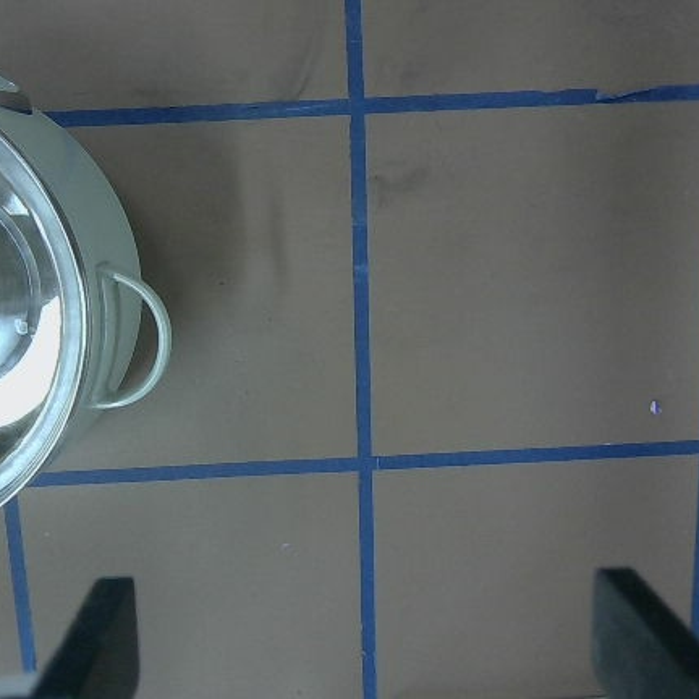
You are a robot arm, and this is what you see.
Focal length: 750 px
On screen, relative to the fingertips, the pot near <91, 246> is higher.
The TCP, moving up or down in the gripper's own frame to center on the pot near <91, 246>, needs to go 7.0 cm up.
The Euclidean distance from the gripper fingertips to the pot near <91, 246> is 26.3 cm.
